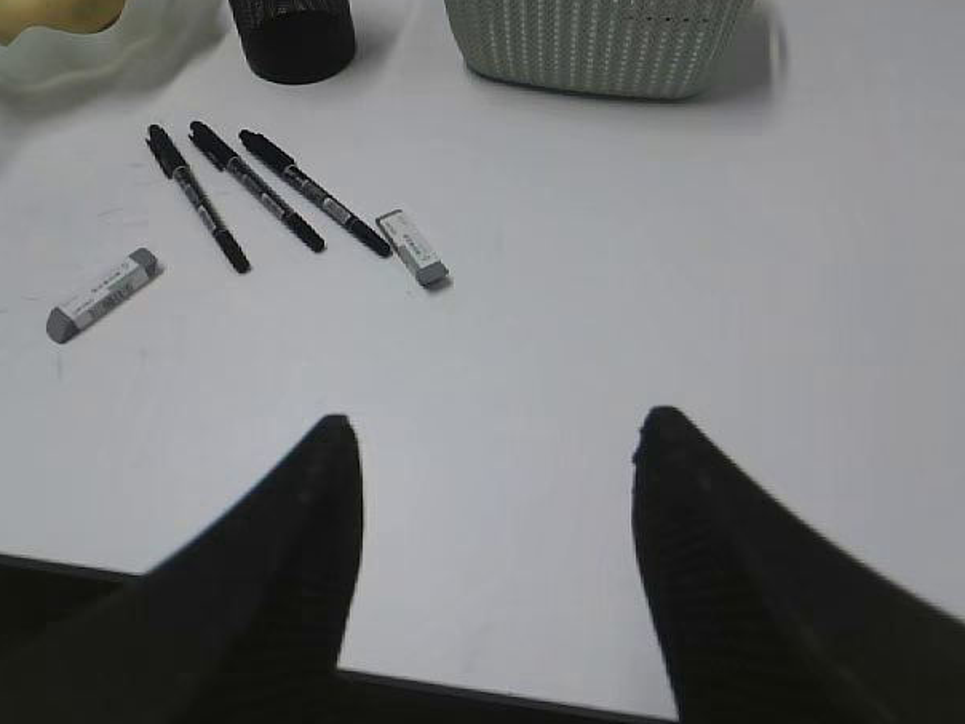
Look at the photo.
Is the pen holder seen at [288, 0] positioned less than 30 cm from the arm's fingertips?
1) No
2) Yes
1
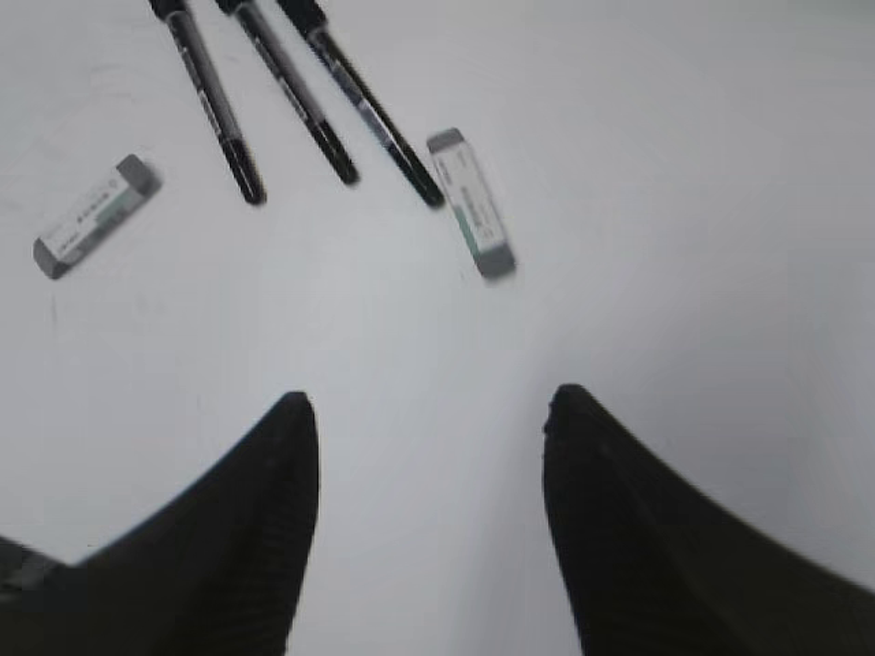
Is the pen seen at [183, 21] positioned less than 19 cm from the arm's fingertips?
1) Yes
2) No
2
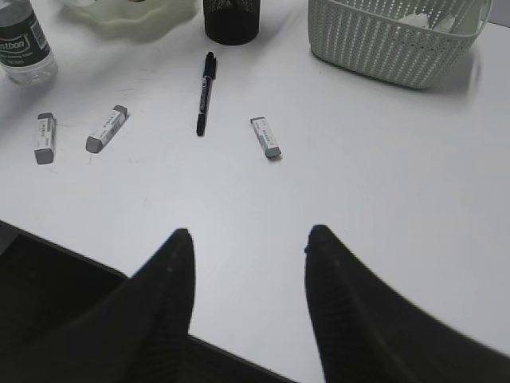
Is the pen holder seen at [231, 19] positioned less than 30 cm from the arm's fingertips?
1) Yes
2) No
2
